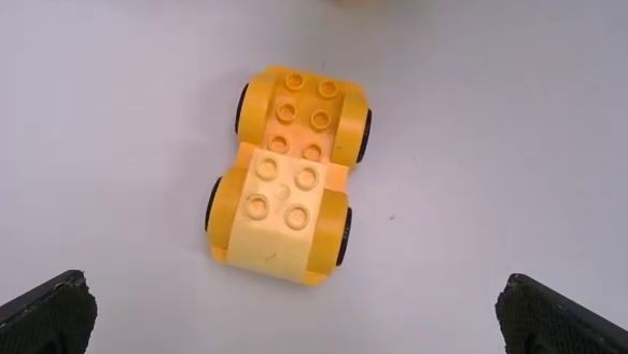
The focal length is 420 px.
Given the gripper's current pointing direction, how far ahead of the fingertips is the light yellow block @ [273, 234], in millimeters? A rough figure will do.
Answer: 61
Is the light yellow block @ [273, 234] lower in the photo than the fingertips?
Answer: no
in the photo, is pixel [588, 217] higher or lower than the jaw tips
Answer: higher
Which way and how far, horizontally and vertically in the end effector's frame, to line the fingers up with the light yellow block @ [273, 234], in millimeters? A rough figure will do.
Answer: left 8, then down 31
